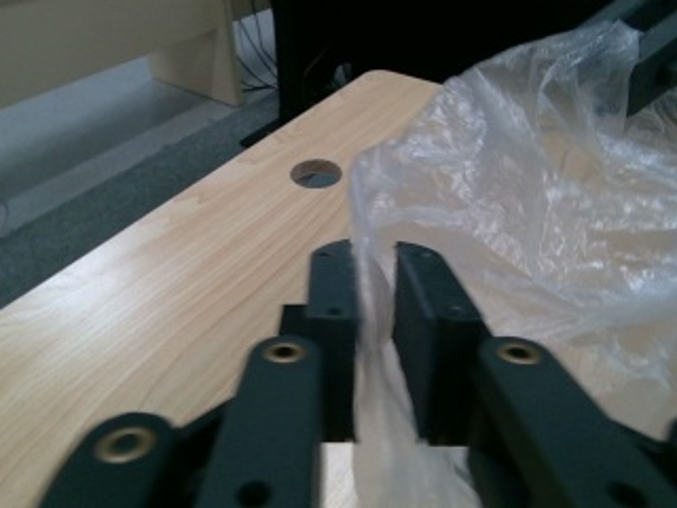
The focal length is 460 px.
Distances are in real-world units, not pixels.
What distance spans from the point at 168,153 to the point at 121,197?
11.02 inches

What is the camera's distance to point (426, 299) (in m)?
0.081

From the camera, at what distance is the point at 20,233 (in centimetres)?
135.2

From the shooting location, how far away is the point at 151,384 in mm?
277

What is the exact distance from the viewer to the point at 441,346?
75mm

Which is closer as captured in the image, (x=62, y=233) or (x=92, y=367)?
(x=92, y=367)

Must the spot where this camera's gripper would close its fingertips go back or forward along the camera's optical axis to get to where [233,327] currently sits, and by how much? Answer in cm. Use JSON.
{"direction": "forward", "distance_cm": 19.4}

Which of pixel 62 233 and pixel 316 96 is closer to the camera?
pixel 62 233

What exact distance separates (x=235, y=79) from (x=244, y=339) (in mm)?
1805

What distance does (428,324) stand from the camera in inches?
3.02

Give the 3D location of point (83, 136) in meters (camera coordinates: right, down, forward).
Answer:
(-0.992, -0.457, 1.762)

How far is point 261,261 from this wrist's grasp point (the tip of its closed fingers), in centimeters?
25.0

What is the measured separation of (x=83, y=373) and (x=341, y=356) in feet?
0.870

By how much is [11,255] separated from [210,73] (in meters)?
1.069

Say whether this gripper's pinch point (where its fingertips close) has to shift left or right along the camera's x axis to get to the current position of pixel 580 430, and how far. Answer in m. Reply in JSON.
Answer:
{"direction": "right", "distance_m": 0.021}

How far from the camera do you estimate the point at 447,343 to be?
75 mm

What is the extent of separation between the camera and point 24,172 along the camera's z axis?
1.584 meters

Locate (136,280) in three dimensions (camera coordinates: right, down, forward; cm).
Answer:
(-15.0, 2.0, 33.9)

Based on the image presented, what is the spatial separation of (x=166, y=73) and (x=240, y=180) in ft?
6.420

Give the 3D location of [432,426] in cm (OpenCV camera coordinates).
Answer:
(1.6, 3.0, 7.9)

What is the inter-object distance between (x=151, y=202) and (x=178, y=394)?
1326 millimetres

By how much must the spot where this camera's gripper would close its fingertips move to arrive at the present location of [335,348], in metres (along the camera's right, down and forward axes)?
(-0.008, 0.008, -0.036)

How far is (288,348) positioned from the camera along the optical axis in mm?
72

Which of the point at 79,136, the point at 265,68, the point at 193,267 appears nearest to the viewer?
the point at 193,267

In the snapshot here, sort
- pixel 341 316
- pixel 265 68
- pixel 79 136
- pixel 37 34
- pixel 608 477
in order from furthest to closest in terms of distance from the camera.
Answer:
pixel 265 68, pixel 79 136, pixel 37 34, pixel 341 316, pixel 608 477

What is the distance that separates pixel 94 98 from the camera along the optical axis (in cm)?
200.2

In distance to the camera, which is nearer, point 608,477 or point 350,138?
point 608,477
